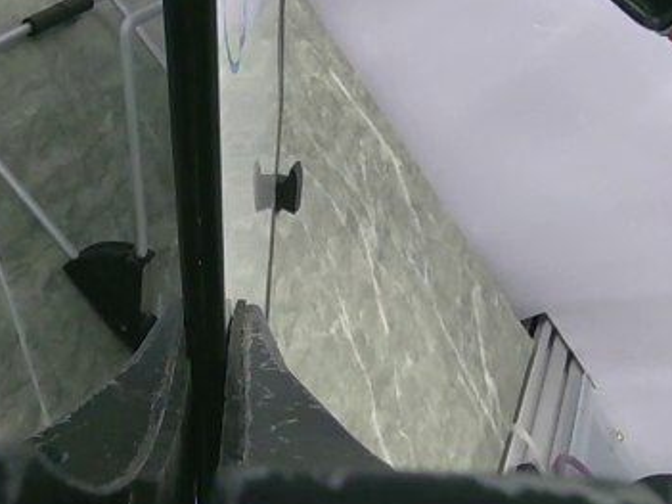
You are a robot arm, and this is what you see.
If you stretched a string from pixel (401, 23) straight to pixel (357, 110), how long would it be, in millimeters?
92
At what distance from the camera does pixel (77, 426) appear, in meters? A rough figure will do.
0.08
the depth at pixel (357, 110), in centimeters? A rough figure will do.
62
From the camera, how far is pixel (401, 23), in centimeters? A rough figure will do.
65
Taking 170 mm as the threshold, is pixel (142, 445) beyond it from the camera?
no
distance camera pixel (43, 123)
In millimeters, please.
357
